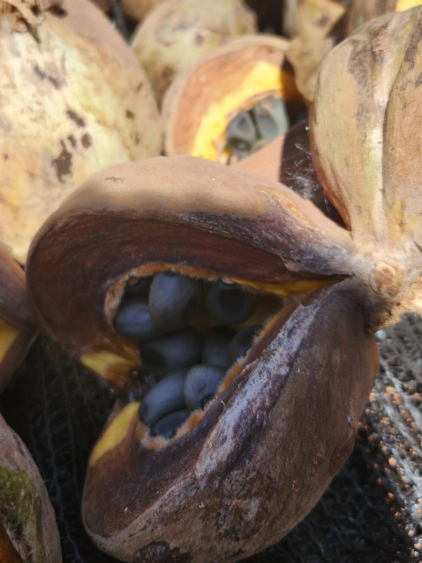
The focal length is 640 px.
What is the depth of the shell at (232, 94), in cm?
25.2
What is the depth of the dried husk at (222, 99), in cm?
25.2
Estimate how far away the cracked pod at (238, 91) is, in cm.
25.2
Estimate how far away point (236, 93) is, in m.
0.222
